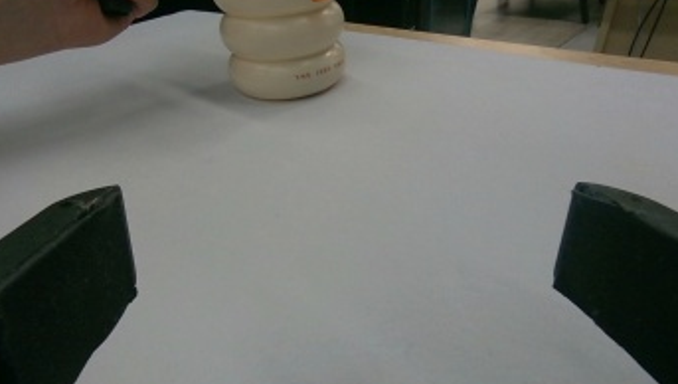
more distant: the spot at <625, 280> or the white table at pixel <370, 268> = white table at pixel <370, 268>
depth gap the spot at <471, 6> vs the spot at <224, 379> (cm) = 208.6
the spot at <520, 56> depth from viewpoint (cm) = 41.0
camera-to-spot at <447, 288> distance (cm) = 18.1
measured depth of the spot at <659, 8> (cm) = 125.1
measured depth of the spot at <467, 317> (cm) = 16.8
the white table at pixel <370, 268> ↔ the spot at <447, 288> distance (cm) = 3.4
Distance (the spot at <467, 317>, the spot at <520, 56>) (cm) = 32.0
